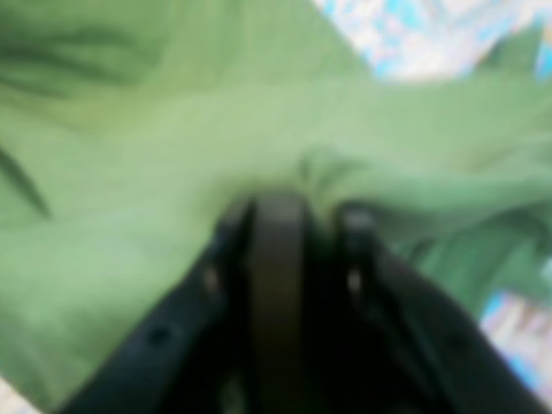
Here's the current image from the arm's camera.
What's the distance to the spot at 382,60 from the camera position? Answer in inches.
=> 12.1
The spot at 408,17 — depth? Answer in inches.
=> 12.3
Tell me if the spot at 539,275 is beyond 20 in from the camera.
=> no
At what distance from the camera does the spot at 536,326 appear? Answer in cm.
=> 23.3
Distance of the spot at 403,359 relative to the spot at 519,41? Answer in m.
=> 0.242
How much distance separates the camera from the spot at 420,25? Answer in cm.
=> 30.8
